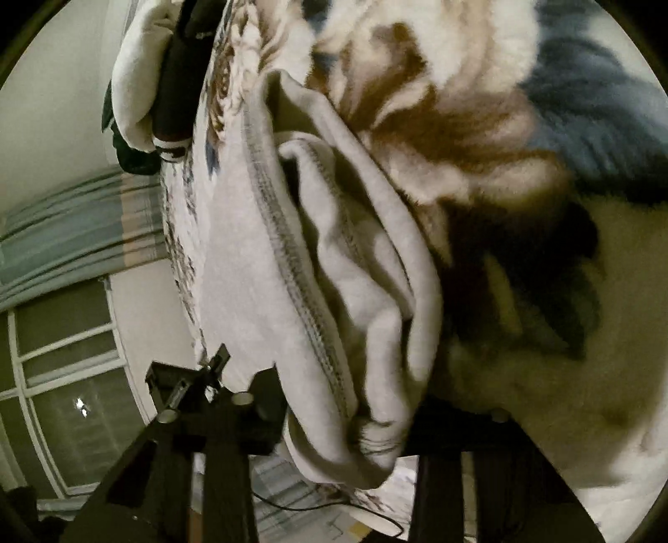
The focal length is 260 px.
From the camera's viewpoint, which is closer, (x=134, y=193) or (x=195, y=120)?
(x=195, y=120)

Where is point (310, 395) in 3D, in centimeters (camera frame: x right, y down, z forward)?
(-0.5, 3.3, 6.9)

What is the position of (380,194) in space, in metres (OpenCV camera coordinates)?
(0.018, -0.032, 0.086)

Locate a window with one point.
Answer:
[62,376]

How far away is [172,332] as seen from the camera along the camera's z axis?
1.293 meters

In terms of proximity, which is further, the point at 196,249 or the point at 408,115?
the point at 196,249

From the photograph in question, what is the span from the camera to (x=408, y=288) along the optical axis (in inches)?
3.09

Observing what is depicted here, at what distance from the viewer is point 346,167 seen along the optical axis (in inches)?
3.66

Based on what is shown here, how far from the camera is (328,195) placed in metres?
0.080

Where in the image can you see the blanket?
[459, 105]

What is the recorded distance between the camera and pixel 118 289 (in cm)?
115.8

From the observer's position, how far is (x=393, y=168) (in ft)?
0.283

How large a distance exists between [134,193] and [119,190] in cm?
14.1

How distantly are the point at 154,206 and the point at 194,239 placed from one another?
4.596ft

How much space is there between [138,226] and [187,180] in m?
1.348

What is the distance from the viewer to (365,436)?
0.227 feet

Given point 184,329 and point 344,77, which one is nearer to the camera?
point 344,77

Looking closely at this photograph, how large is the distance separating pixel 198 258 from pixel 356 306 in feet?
1.585

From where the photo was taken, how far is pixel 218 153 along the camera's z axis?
0.220 meters
